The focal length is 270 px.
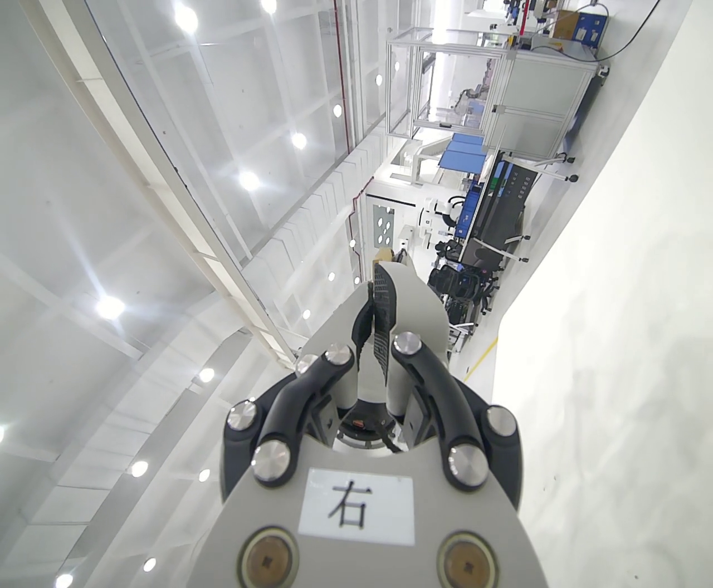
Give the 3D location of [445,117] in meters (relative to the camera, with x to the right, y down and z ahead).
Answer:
(0.994, -1.797, 2.941)

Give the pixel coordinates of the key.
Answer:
(361, 327)

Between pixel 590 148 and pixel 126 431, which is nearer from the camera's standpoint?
pixel 590 148

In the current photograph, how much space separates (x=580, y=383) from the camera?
0.860 ft

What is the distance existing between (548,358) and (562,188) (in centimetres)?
284.9

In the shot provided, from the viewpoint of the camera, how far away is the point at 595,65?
195.6 centimetres

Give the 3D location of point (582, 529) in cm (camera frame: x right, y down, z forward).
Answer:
(18.5, 20.8, 18.9)

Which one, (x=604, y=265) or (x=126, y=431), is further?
(x=126, y=431)

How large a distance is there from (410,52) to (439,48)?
0.36 meters

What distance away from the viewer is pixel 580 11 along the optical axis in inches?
86.33

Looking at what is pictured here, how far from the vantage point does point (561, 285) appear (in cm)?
36.5

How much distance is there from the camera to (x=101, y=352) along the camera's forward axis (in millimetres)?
2852

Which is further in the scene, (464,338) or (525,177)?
(464,338)

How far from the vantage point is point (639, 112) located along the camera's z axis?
0.27 metres

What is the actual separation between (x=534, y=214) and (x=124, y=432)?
18.900 feet

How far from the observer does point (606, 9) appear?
83.07 inches

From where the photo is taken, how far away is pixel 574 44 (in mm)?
2218

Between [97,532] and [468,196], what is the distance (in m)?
6.16
